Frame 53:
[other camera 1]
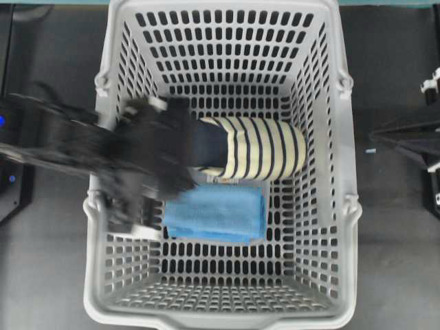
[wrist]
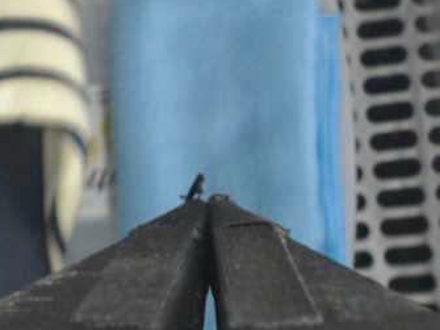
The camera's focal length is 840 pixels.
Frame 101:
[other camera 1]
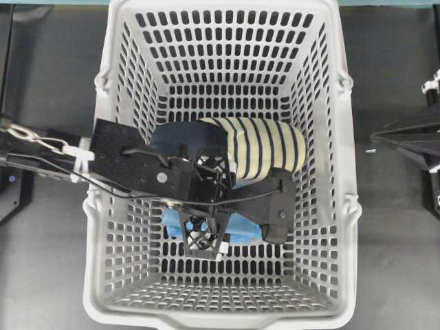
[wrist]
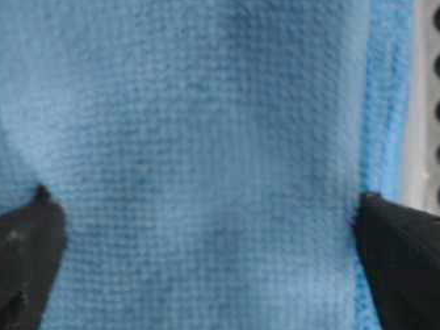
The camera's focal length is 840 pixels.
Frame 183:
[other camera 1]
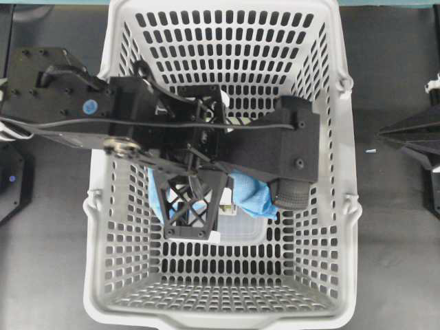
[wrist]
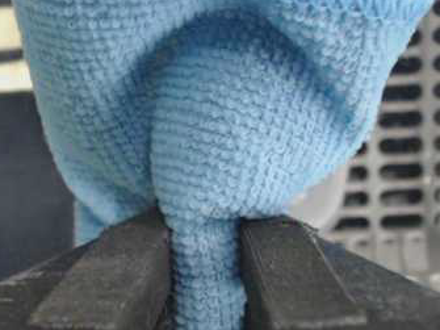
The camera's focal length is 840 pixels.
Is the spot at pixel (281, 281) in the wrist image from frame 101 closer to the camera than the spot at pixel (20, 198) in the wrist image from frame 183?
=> yes
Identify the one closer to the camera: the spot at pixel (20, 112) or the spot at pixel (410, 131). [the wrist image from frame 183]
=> the spot at pixel (20, 112)
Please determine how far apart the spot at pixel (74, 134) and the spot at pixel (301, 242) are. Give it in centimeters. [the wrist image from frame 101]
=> 4.7 cm
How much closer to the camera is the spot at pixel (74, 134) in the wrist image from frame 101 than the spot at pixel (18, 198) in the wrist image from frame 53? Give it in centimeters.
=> 17.2 cm
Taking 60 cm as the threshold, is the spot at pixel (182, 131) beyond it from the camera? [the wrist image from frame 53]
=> no
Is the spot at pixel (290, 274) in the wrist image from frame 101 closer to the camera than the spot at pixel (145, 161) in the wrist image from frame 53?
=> yes
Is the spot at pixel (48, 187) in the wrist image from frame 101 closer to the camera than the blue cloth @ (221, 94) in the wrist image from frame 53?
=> yes
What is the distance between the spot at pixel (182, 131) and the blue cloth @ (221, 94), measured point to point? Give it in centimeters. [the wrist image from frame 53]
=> 2.0 cm
